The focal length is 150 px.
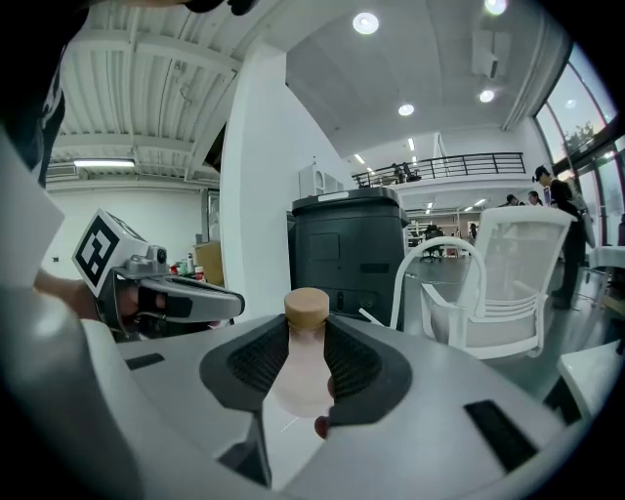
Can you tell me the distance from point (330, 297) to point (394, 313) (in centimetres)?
38.7

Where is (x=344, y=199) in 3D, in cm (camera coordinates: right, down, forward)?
(13.4, -18.4, 56.6)

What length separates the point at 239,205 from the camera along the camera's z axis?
0.523m

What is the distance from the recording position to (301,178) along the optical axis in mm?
2095

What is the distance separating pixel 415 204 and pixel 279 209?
20.072ft

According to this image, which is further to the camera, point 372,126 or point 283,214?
point 372,126

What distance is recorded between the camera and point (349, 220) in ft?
2.038

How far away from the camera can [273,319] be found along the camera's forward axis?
99 millimetres

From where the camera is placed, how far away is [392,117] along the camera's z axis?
3.481 m

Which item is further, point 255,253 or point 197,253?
point 197,253

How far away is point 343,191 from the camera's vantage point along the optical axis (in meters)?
0.558

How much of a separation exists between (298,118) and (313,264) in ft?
8.738

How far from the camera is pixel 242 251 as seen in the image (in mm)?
534

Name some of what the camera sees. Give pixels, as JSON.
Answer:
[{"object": "pale pink bottle", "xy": [302, 375]}]

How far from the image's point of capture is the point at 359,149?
4.857 metres

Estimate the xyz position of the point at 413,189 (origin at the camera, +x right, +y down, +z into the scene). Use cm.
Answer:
(356.4, -193.3, 432.6)

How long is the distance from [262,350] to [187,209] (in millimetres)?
4177

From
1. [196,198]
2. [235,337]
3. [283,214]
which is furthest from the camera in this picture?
[196,198]
